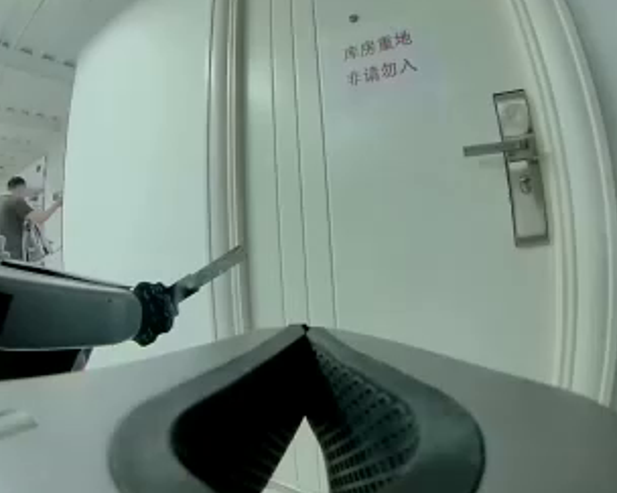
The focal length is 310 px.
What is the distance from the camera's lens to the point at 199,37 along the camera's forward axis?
90.3 centimetres

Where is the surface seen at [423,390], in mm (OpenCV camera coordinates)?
(29, 37, 74)

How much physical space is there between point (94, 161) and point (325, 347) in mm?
1672

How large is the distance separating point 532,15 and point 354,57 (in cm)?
44.3

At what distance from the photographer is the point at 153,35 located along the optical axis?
1.05 meters

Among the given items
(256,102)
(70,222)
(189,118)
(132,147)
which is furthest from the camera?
(70,222)

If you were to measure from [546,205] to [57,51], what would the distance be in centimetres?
368.7

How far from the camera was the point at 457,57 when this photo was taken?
0.57 meters

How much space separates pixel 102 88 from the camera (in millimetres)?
1275

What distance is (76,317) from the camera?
0.387ft

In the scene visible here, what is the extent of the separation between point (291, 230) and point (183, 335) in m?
0.53

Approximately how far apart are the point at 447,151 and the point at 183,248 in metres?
0.83

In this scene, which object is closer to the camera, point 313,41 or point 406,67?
point 406,67

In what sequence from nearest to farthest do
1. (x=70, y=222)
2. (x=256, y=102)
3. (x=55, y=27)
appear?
(x=256, y=102)
(x=70, y=222)
(x=55, y=27)

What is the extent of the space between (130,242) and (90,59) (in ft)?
4.18

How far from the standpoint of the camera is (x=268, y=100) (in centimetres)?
82.0

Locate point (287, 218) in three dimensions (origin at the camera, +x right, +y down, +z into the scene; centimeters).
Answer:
(-5.8, -7.5, 81.7)

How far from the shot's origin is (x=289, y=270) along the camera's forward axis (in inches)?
32.46

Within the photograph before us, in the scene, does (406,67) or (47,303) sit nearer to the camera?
(47,303)

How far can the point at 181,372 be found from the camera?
8.2 cm

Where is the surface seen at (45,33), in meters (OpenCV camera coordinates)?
(-2.327, -1.716, 1.723)

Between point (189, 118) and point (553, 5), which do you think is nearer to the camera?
point (553, 5)

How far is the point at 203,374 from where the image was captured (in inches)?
3.22
